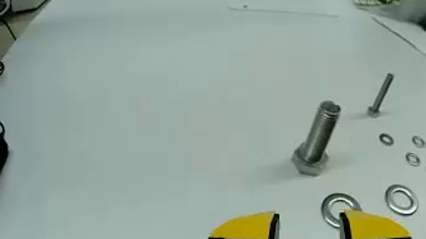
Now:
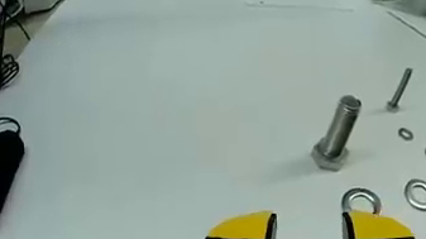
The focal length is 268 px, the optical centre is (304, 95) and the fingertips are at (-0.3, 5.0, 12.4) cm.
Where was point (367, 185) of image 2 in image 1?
[347, 190]
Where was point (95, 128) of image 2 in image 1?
[80, 130]
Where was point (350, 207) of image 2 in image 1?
[330, 211]
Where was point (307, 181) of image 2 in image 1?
[288, 186]
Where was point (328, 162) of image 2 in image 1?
[307, 167]
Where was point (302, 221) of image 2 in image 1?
[292, 225]
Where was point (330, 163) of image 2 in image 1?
[310, 168]
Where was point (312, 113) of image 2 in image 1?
[293, 118]
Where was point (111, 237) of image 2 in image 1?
out of view
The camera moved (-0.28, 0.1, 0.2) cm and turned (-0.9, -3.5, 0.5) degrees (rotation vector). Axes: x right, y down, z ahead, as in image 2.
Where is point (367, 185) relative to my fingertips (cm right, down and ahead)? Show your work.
Same point in image 1: (347, 190)
Lens distortion: small
Corrected for the turn = (347, 190) rotated by (0.9, 3.5, -0.5) degrees = (365, 186)
Shift in x = 365 − 367 = -2 px, too small to triangulate
Depth by eye ≈ 22.9 cm
Right of the camera ≈ 5.7 cm
Down from the camera ≈ 8.1 cm
Offset = (right, down, depth) − fingertips = (5.7, 8.1, 22.9) − (-0.3, 5.0, 12.4) = (6.0, 3.1, 10.5) cm
Between the fingers? no
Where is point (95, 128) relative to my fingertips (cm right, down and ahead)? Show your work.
Same point in image 1: (80, 130)
Lens distortion: too large to triangulate
Depth by eye ≈ 19.9 cm
Right of the camera ≈ -20.3 cm
Down from the camera ≈ 3.2 cm
Offset = (right, down, depth) − fingertips = (-20.3, 3.2, 19.9) − (-0.3, 5.0, 12.4) = (-20.0, -1.8, 7.5) cm
Between the fingers? no
